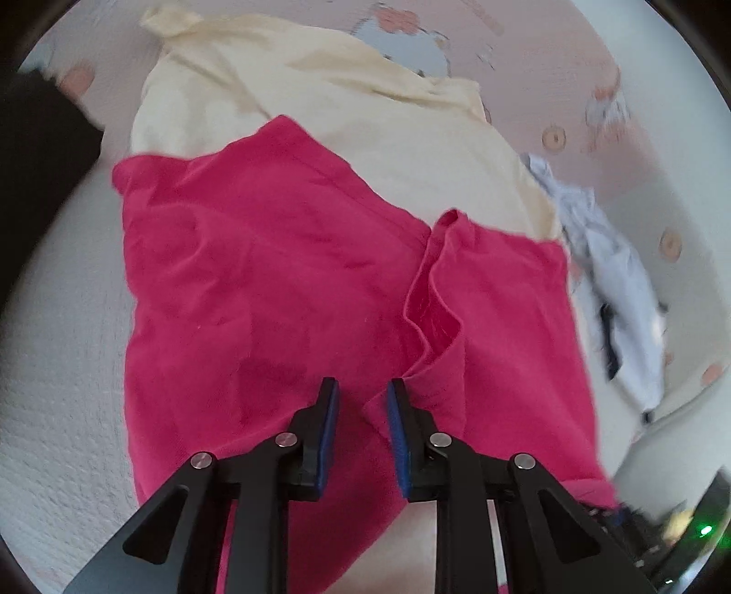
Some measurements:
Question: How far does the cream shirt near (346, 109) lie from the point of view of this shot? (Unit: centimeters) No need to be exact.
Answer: 21 centimeters

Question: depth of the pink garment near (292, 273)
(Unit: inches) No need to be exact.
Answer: 5 inches

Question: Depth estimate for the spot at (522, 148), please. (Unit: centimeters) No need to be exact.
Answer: 43 centimeters

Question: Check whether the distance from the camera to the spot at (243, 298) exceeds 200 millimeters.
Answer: No

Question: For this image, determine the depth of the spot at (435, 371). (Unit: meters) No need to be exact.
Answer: 0.12 meters

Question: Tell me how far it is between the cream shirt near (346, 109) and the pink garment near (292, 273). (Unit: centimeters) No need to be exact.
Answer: 19 centimeters

